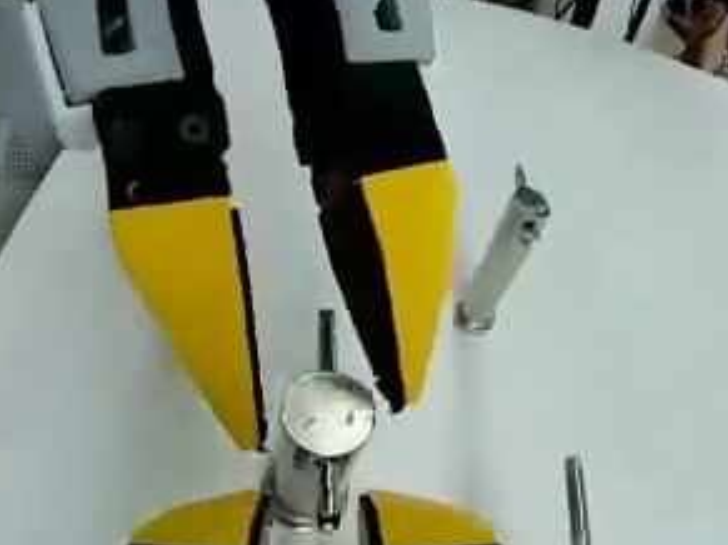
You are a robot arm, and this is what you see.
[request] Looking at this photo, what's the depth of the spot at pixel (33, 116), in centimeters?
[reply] 23.5 centimeters
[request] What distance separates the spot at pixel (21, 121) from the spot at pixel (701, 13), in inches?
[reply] 88.4 inches
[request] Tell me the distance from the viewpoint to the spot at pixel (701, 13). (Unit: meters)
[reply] 1.586 meters
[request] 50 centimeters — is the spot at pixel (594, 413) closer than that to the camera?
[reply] yes
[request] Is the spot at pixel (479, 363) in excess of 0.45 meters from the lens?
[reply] no
